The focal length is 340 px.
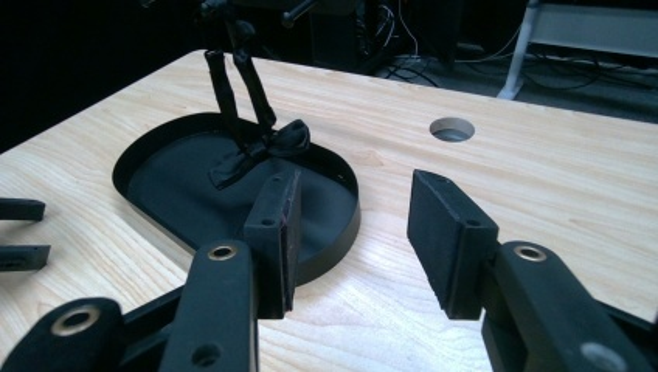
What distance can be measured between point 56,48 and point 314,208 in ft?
2.053

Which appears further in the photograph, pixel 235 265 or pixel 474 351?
pixel 474 351

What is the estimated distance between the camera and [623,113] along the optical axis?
4.513 ft

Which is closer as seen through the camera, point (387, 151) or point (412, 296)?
point (412, 296)

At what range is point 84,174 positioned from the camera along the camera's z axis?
0.421 m

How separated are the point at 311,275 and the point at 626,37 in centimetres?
157.9

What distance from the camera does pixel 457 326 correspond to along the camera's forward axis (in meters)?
0.231

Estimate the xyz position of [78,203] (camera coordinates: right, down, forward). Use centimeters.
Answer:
(-28.5, 2.1, 38.1)

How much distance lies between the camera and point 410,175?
343 mm

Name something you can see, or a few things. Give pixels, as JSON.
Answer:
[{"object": "tray", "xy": [342, 225]}]

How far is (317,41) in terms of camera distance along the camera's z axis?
5.206 feet

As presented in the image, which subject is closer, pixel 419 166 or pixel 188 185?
pixel 419 166

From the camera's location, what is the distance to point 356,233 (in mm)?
291

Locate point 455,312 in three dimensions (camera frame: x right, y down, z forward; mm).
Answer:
(30, 30, 80)

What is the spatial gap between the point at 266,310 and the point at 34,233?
1.335 ft

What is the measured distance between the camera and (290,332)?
243mm

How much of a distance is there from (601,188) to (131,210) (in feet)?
1.513

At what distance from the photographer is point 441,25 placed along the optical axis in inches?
59.18
